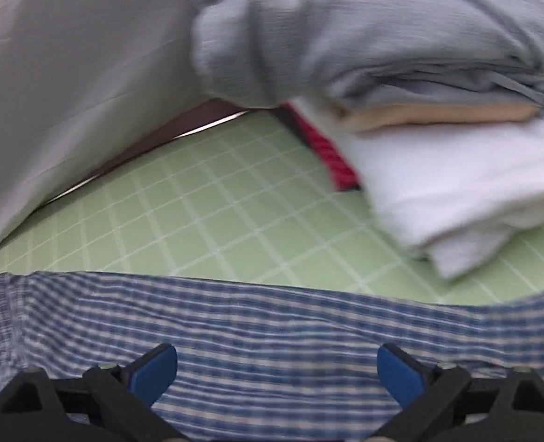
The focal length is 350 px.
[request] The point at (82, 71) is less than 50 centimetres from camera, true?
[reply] yes
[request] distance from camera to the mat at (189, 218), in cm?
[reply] roughly 32.5 centimetres
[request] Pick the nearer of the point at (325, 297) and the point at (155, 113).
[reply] the point at (325, 297)
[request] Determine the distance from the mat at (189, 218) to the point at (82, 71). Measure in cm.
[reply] roughly 20.1 centimetres
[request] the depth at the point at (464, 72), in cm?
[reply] roughly 20.8 centimetres
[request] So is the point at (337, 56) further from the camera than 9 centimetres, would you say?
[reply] yes
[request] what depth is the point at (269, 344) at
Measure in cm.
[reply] roughly 20.4 centimetres
